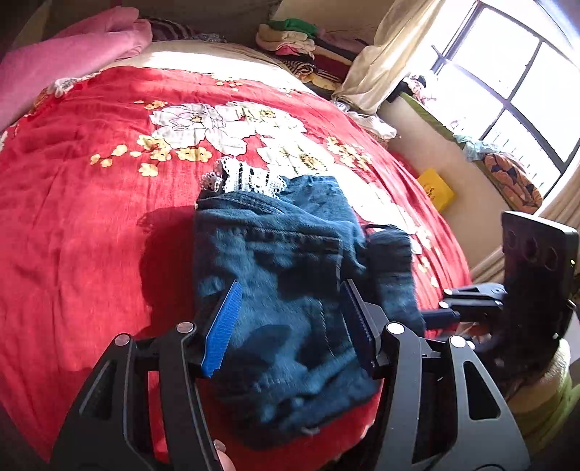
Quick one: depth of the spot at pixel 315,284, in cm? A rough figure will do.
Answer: Looks like 14 cm.
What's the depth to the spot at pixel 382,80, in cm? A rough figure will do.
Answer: 134 cm or so.
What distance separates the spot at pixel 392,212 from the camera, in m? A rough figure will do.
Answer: 0.34 m.
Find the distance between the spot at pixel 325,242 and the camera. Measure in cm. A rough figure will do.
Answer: The spot at pixel 325,242 sits about 14 cm away.
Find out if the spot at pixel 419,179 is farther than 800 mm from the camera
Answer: Yep.
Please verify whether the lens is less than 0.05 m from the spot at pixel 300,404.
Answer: Nope.
